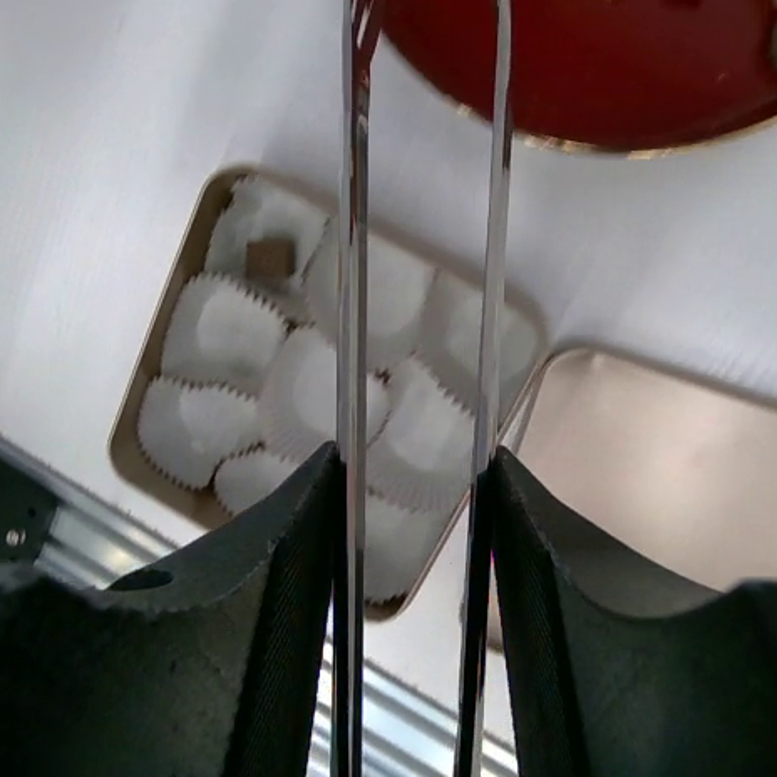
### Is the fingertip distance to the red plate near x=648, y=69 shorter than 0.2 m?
no

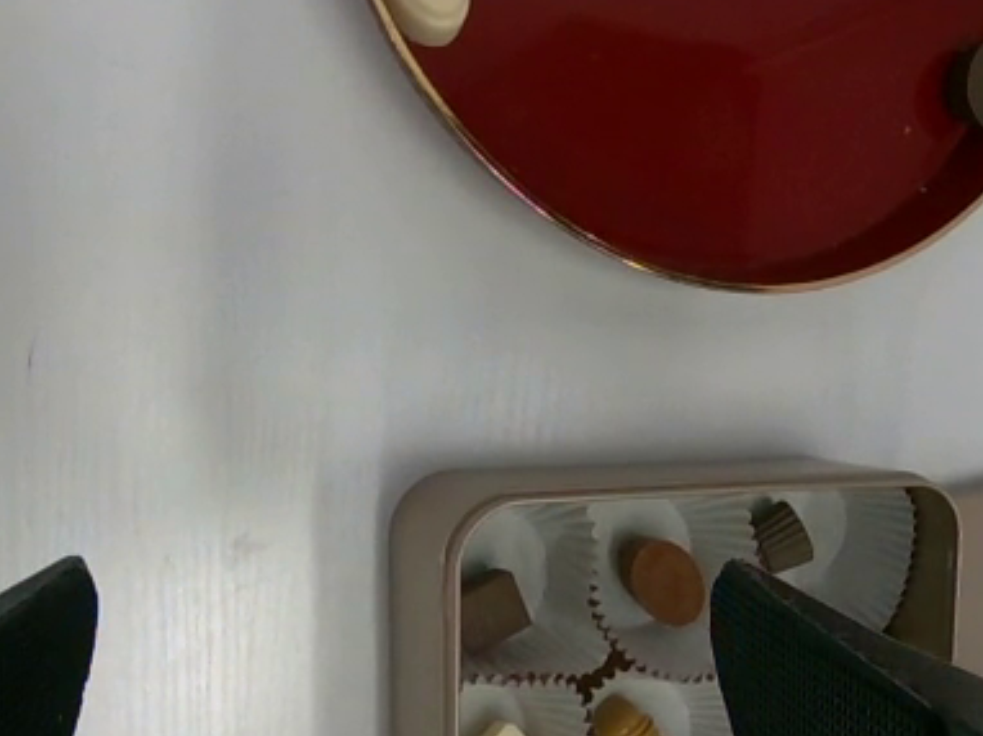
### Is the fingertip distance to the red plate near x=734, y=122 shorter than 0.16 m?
no

